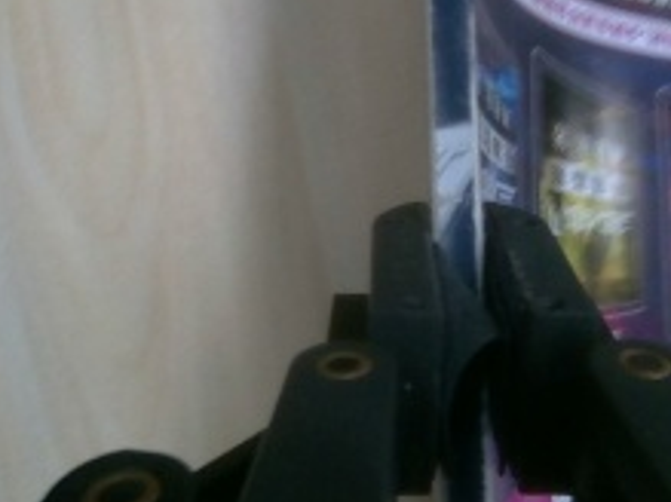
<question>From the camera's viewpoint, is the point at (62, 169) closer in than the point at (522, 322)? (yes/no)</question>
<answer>no</answer>
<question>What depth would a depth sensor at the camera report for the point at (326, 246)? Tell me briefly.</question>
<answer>Close to 0.163 m.</answer>
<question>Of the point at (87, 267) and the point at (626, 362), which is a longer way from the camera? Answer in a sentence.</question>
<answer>The more distant is the point at (87, 267).</answer>
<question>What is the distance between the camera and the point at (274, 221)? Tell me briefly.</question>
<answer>Roughly 0.161 m from the viewpoint.</answer>
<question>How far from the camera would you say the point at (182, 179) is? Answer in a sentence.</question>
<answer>It's roughly 0.159 m from the lens.</answer>
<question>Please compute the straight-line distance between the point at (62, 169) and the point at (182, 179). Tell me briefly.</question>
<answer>Straight line: 0.026 m.</answer>
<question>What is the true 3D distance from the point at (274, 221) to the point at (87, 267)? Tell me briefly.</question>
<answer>Estimated: 0.043 m.</answer>
